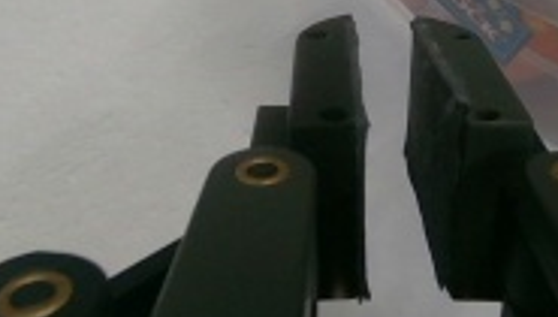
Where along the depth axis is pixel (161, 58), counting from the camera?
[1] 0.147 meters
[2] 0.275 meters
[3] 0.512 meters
1
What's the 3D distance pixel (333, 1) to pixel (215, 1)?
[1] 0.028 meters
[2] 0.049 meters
1
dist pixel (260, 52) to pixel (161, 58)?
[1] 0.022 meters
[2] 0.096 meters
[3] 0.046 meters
1
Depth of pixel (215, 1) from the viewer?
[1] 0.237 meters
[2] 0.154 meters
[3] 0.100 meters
2
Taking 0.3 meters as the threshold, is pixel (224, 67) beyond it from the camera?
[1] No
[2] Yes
1
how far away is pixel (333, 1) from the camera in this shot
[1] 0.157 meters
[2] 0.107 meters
1
